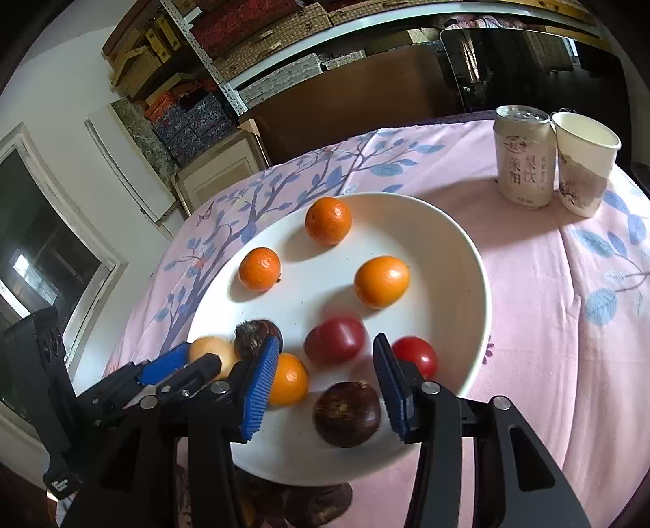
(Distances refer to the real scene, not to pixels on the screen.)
- So how far is the spot at pixel <526, 187> from the spot at pixel <209, 124>?
- 1399 millimetres
- Estimate the camera's range to the spot at pixel <484, 251>.
- 176 millimetres
- Between the spot at pixel <285, 251> and the spot at pixel <167, 174>, what's closest to the camera?
- the spot at pixel <285, 251>
- Depth reading at the spot at pixel <389, 351>?
- 102 millimetres
- Distance between the spot at pixel <484, 251> and the spot at pixel <285, 251> please
- 200 millimetres
- Farther one, the spot at pixel <209, 124> or the spot at pixel <526, 187>?
- the spot at pixel <209, 124>
